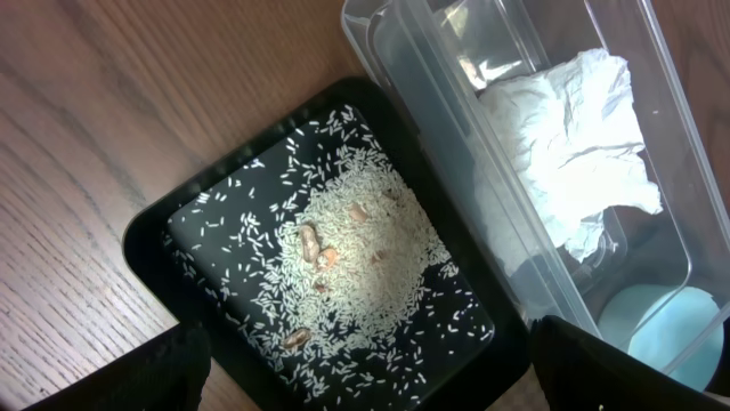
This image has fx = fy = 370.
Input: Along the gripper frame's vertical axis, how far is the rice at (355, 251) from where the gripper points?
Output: 3.3 inches down.
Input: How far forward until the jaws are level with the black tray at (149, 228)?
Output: 5.5 inches.
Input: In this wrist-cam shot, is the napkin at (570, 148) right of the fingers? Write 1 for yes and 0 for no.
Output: 1
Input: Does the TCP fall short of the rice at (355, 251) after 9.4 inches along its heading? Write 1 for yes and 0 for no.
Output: 0
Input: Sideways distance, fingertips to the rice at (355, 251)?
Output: 0.4 inches to the left.
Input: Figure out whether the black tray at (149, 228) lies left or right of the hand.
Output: Left.
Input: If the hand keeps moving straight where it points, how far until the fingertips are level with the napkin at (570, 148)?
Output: 8.4 inches.
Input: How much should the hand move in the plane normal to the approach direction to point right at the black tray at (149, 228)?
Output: 5.6 inches to the left; 1.9 inches down.
